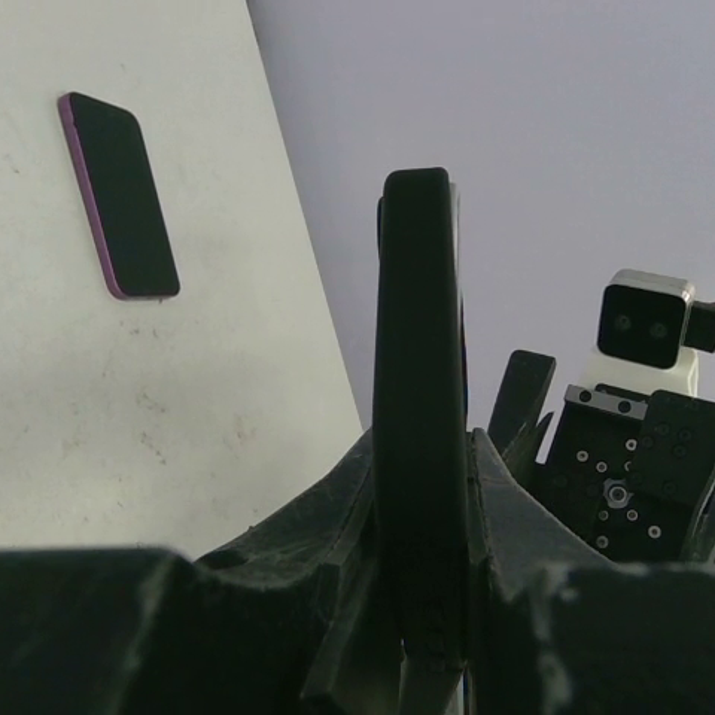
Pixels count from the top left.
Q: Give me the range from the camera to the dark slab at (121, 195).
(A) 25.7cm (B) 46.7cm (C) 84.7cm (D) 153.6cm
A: (B) 46.7cm
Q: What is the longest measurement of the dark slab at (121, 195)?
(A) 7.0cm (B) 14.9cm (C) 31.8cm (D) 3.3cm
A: (B) 14.9cm
